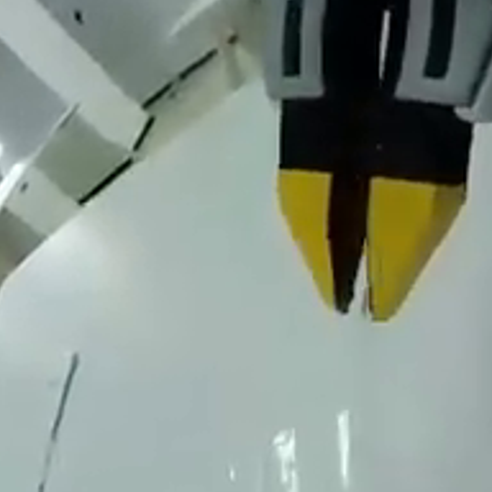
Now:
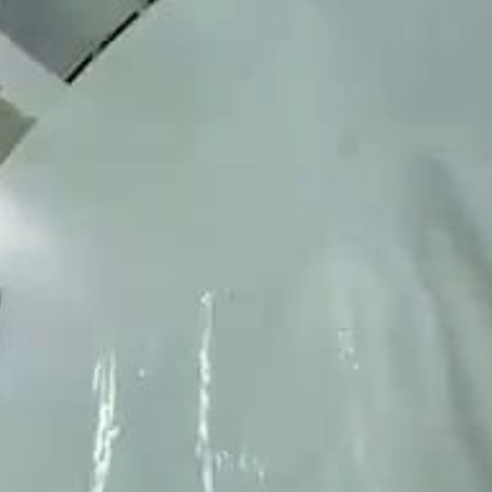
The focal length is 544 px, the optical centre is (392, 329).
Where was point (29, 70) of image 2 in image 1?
[108, 91]
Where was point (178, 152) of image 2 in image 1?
[258, 280]
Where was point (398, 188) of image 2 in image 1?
[440, 384]
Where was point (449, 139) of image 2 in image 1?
[485, 349]
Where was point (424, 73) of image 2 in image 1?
[474, 272]
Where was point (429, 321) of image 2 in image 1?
out of view
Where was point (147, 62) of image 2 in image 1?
[231, 158]
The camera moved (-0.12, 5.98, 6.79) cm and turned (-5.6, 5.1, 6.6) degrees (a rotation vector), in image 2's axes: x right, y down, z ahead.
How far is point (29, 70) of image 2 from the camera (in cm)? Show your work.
Match in image 1: (108, 91)
Lens distortion: too large to triangulate
Depth by eye ≈ 302.3 cm
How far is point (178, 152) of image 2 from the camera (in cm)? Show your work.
Match in image 1: (258, 280)
Lens distortion: too large to triangulate
Depth by eye ≈ 35.6 cm
